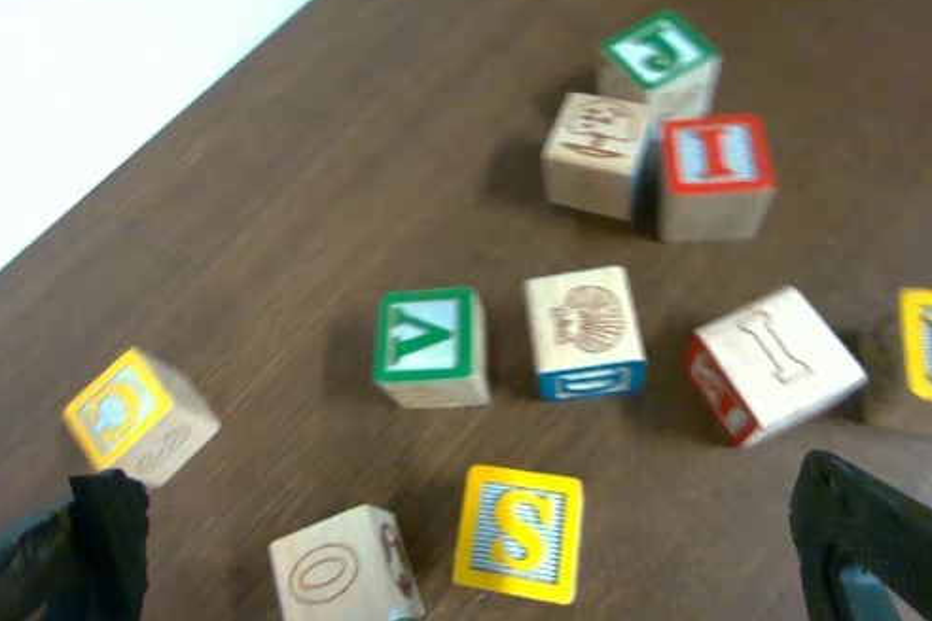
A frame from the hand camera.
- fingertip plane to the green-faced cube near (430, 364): 8.4 centimetres
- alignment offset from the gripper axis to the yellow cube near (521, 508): Right 2.0 centimetres, then down 5.2 centimetres
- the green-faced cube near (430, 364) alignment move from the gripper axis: Left 0.5 centimetres, then down 3.1 centimetres
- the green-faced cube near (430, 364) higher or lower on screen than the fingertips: Higher
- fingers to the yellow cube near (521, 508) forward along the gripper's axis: 4.8 centimetres
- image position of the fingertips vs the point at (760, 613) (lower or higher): Higher
